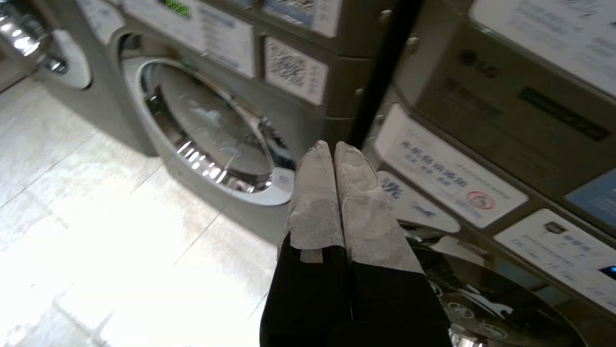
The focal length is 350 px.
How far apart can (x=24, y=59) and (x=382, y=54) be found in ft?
4.97

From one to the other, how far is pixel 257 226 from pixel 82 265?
618 mm

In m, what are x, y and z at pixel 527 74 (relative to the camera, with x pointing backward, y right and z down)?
(-0.299, 0.187, -0.084)

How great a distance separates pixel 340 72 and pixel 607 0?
0.29 meters

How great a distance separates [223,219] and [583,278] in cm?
111.9

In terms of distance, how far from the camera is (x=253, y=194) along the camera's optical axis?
3.206ft

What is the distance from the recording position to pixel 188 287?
121.1cm

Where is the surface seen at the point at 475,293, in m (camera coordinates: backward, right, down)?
(-0.663, 0.312, 0.223)

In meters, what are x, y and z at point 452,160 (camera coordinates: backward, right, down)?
(-0.430, 0.176, -0.016)

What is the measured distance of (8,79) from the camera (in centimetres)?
149.4

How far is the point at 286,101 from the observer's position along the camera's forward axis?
58.2 centimetres

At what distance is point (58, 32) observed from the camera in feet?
3.01

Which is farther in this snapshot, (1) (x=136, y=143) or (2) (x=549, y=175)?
(1) (x=136, y=143)

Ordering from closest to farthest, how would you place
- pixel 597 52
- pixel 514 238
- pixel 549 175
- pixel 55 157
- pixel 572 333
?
1. pixel 597 52
2. pixel 549 175
3. pixel 514 238
4. pixel 572 333
5. pixel 55 157

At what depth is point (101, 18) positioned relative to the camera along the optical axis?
0.70 metres

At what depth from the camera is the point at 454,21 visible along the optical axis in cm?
31.3

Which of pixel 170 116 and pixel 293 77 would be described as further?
pixel 170 116

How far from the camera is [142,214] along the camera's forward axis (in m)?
1.31

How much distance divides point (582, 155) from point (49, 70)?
4.663 ft

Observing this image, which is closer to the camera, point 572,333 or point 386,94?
point 386,94

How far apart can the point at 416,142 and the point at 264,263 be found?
949 millimetres

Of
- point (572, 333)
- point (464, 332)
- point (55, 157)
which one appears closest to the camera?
point (572, 333)

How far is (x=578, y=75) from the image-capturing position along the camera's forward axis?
0.28 metres
